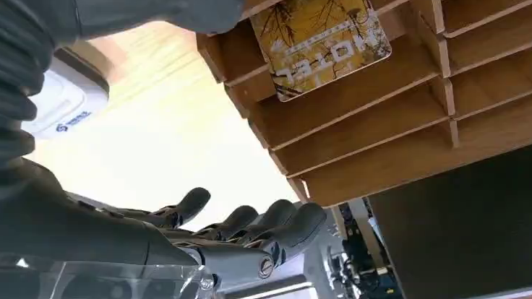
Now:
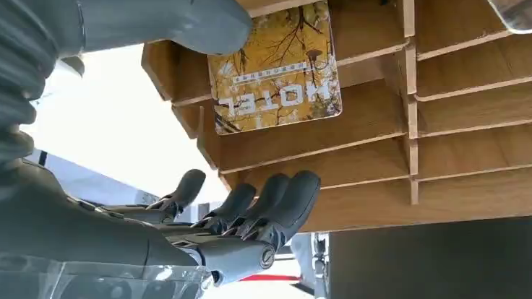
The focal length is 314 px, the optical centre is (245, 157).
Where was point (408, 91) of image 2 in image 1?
[437, 30]
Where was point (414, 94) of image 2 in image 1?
[443, 32]
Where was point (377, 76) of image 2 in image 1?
[398, 33]
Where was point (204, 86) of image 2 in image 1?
[259, 63]
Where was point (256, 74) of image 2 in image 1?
[305, 42]
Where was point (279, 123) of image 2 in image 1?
[337, 76]
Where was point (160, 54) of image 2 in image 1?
[211, 43]
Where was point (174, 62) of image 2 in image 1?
[221, 51]
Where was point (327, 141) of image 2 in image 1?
[370, 97]
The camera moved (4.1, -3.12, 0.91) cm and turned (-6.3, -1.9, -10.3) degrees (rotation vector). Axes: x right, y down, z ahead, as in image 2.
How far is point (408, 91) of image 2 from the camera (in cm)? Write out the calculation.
In image 1: (437, 30)
Lens distortion: small
With the camera's turn undone = (437, 30) rotated by (6.3, 1.9, 10.3) degrees = (486, 25)
Parallax in x = 486 - 408 = 78 px
Pixels from centre = 486 - 245 = 241 px
Depth = (focal length * move right - pixels from centre * move ahead) / parallax = (314 * 4.1 - 241 * 0.91) / 78 = (1287.4 - 219.31) / 78 = 1068.09 / 78 = 13.7 cm
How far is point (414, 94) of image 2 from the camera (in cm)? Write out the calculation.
In image 1: (443, 32)
Lens distortion: small
With the camera's turn undone = (443, 32) rotated by (6.3, 1.9, 10.3) degrees = (491, 29)
Parallax in x = 491 - 414 = 77 px
Pixels from centre = 491 - 245 = 246 px
Depth = (focal length * move right - pixels from centre * move ahead) / parallax = (314 * 4.1 - 246 * 0.91) / 77 = (1287.4 - 223.86) / 77 = 1063.54 / 77 = 13.8 cm
